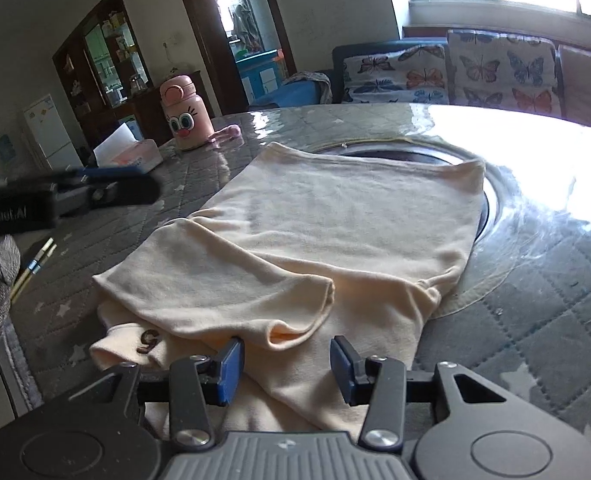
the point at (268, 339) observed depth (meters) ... 0.154
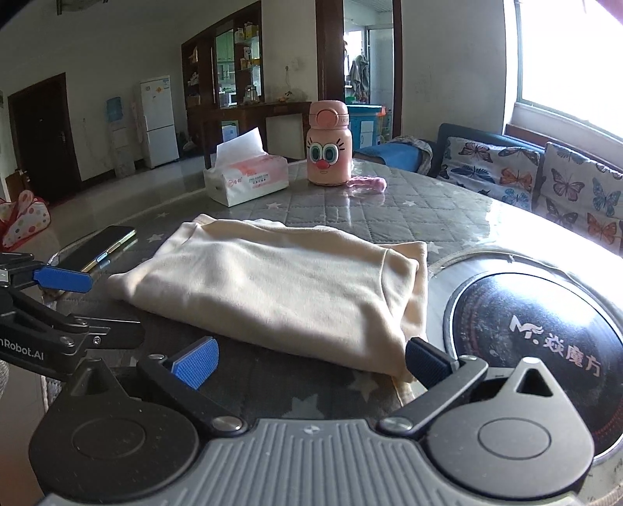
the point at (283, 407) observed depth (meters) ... 0.164
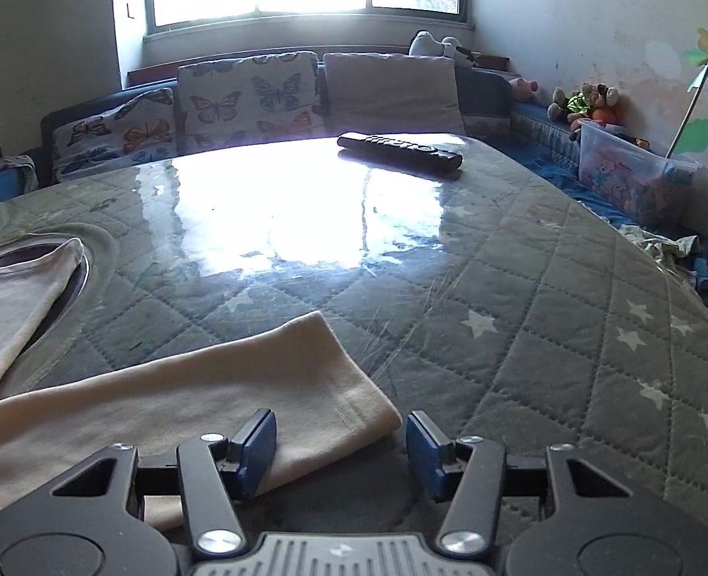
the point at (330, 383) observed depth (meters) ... 0.164
